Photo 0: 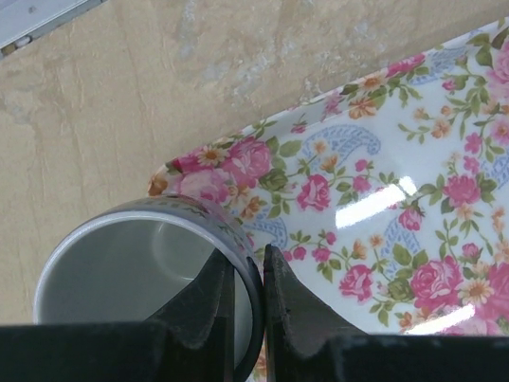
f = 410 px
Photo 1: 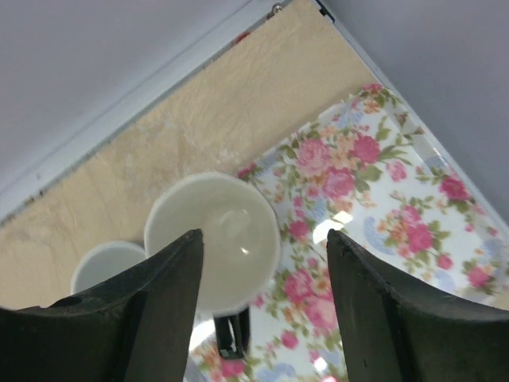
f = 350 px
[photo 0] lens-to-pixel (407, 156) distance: 21.6 cm
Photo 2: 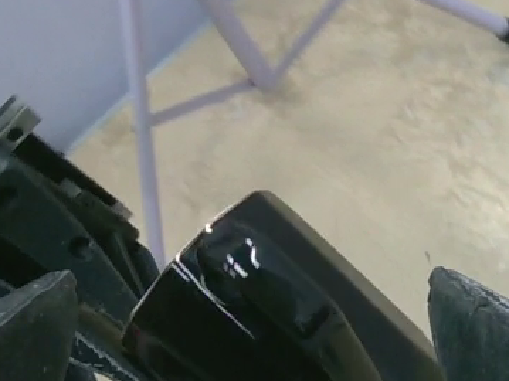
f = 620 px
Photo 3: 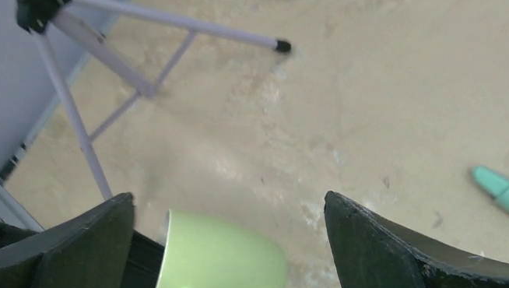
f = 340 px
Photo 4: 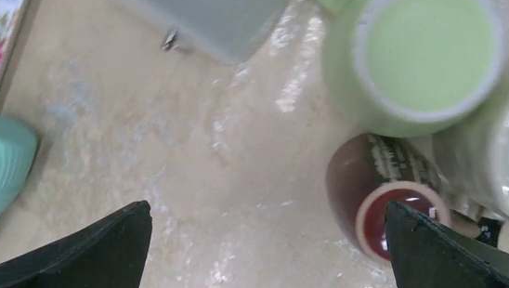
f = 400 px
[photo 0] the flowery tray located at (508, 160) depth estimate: 21.1 cm
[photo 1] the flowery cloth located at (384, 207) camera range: 30.6 cm
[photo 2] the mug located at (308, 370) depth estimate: 18.5 cm
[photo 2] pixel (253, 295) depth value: 19.2 cm
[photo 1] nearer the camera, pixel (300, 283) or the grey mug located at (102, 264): the grey mug located at (102, 264)
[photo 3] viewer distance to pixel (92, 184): 54.1 cm
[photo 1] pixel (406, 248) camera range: 30.2 cm
